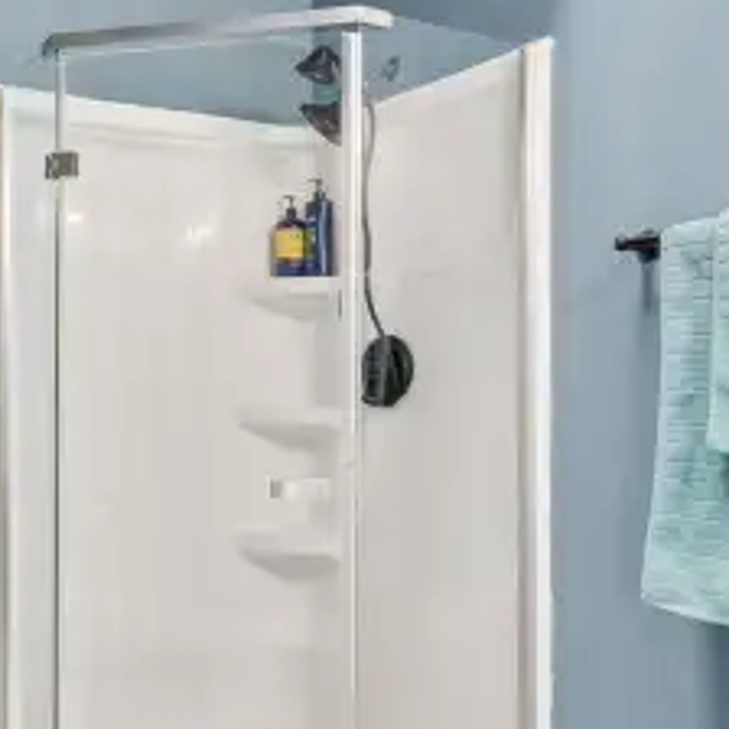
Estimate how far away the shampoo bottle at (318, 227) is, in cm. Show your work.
Edges: (317, 178), (320, 276)
Real size ≈ 22.8 cm
Size in the image = √((320 − 317)² + (276 − 178)²) = 98 px
Focal length ≈ 1020 px
Depth = focal length × real size ÷ size in the image = 1020 × 22.8 ÷ 98 = 237.3 cm
